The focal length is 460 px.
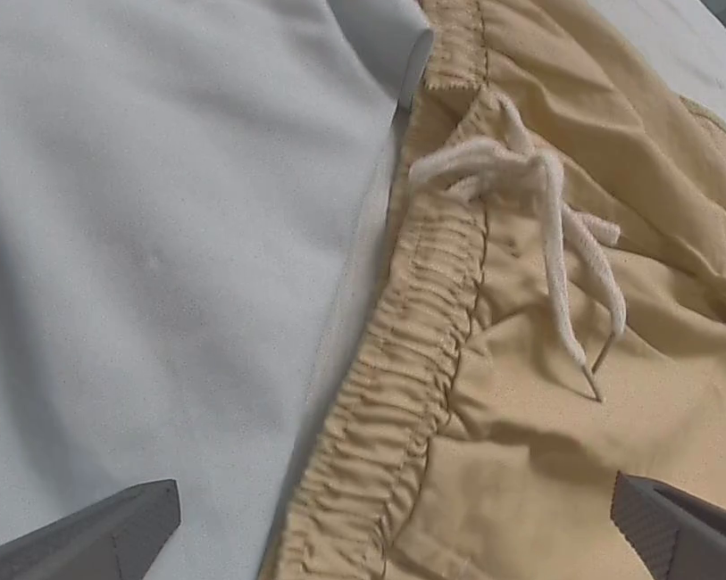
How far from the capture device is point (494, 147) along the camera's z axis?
148mm

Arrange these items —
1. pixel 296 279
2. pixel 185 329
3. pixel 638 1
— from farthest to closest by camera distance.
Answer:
pixel 638 1
pixel 296 279
pixel 185 329

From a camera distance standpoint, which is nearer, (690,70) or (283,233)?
(283,233)

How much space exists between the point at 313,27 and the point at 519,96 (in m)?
0.095

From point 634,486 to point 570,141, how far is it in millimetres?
155

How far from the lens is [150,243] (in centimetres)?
10.1

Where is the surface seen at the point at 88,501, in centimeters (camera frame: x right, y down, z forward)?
(-5.6, 4.4, 8.3)

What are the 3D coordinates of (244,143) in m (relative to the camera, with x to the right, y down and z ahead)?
(-0.034, -0.041, 0.125)

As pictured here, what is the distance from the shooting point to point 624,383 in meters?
0.174

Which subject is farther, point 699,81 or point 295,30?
point 699,81

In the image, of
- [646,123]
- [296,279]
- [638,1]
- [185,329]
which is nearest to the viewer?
[185,329]

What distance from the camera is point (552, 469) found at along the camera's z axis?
14.1cm

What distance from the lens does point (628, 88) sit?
0.235 metres

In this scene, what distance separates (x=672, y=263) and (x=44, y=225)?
26.3 centimetres

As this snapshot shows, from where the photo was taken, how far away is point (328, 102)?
0.482ft

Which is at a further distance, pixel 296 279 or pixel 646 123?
pixel 646 123

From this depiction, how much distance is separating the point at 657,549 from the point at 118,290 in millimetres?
120

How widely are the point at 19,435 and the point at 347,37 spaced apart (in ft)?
0.507

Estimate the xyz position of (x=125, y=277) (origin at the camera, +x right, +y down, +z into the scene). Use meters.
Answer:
(-0.053, -0.002, 0.096)

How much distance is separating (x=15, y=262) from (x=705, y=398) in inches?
11.80

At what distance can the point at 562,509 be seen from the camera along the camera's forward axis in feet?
0.466

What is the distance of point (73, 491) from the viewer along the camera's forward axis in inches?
3.21

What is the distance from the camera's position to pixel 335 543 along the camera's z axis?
0.109m
